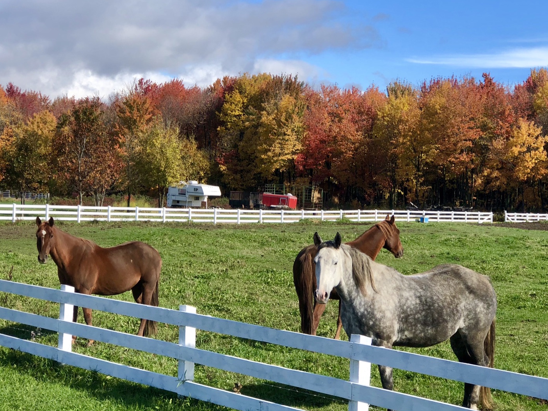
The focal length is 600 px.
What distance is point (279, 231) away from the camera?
2905 centimetres

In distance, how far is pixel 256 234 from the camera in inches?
1049

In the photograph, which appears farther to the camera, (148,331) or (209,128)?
(209,128)

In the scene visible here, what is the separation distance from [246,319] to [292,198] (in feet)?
144

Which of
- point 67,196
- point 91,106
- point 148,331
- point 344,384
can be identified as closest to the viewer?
point 344,384

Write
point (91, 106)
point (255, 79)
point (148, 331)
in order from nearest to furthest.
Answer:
point (148, 331) → point (91, 106) → point (255, 79)

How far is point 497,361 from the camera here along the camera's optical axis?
861 centimetres

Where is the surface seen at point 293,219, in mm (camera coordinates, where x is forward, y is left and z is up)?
(37711, -1232, -850)

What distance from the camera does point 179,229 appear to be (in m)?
26.8

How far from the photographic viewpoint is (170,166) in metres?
54.3

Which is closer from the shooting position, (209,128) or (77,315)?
(77,315)

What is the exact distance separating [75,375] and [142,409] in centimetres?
155

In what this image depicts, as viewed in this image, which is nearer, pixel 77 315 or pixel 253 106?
pixel 77 315

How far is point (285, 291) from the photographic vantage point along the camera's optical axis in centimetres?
1471

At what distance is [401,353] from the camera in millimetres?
4962

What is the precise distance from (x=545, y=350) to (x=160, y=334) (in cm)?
613

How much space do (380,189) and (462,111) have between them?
11.8 meters

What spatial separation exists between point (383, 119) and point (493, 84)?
1688 centimetres

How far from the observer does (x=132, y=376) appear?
263 inches

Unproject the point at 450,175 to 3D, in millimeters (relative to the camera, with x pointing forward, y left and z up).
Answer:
(56688, -16565, 2869)

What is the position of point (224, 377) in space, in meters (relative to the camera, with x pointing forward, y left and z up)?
(7.36, 0.60, -2.09)

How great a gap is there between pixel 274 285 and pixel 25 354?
827 cm

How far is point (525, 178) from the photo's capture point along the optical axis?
2034 inches
